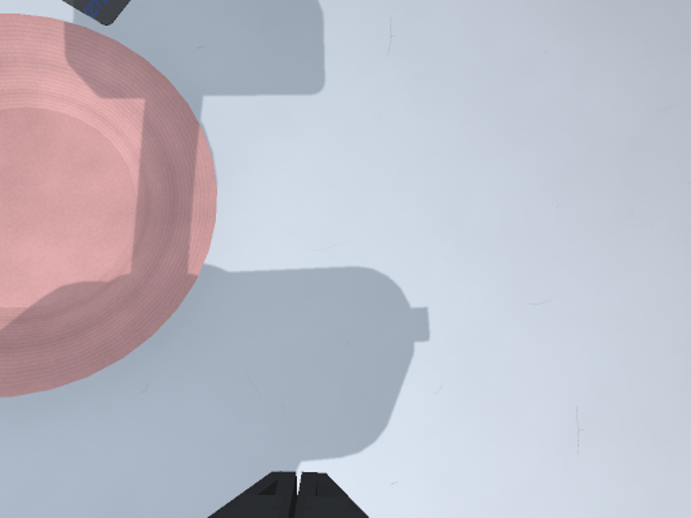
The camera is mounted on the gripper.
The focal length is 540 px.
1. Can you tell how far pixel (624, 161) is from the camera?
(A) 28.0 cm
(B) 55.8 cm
A
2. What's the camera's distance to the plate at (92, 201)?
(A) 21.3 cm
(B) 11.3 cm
A
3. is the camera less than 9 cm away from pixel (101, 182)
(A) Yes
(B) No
B
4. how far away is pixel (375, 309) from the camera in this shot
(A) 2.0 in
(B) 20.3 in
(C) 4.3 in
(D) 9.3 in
D
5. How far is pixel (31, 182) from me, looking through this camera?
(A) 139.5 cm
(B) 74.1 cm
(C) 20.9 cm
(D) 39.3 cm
C
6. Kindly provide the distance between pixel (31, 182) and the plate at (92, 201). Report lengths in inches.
0.9 in.
